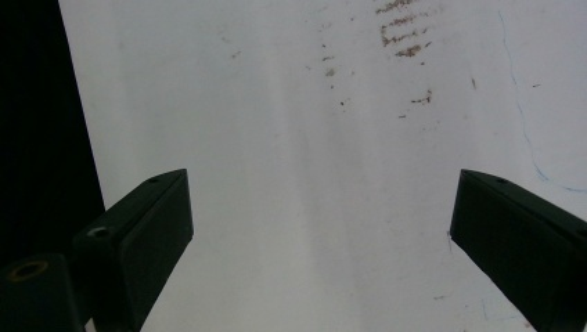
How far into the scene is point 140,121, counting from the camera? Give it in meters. Its depth is about 0.220 m.
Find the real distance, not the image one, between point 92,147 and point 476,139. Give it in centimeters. About 27.4 cm apart.
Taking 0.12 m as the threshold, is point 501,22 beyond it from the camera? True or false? True.
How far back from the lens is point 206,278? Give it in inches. It's roughly 8.6 in from the lens.
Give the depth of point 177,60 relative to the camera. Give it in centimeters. About 21.6 cm.
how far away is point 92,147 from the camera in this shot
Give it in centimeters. Roughly 22.5 cm.
